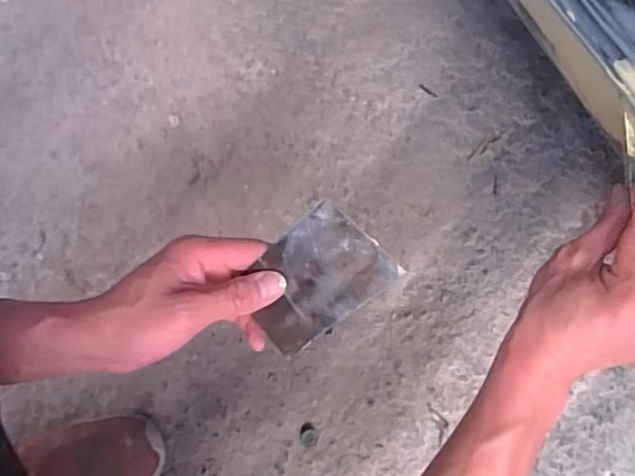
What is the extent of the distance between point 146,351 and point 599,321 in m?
0.291

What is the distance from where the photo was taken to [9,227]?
0.771m

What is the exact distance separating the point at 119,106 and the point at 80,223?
160 mm

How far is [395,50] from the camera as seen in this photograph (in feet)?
2.408

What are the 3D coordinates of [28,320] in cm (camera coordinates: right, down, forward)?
(-17.7, 5.2, 41.7)

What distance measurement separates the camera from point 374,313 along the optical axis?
2.110ft

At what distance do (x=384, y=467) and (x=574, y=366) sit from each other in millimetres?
294

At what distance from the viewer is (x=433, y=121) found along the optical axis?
69.2 centimetres

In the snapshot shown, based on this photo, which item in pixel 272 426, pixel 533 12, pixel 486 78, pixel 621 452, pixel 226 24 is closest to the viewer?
pixel 533 12

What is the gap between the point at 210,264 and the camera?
16.68 inches

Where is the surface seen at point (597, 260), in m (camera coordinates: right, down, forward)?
(0.184, 0.016, 0.349)

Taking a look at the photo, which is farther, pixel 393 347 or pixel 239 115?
pixel 239 115

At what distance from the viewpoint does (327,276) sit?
0.411 metres

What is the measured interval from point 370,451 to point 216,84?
0.492 metres

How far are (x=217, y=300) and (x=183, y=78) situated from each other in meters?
0.466

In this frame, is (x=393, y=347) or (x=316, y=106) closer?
(x=393, y=347)

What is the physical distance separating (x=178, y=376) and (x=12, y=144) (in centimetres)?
37.7

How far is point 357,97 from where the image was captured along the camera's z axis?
28.56 inches

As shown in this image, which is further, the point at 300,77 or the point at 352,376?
the point at 300,77

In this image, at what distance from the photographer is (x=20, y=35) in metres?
0.863

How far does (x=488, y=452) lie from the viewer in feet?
1.115

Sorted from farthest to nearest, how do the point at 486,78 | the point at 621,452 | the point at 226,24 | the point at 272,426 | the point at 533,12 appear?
the point at 226,24 → the point at 486,78 → the point at 272,426 → the point at 621,452 → the point at 533,12

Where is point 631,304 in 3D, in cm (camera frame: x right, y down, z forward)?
(18.5, 4.0, 31.0)
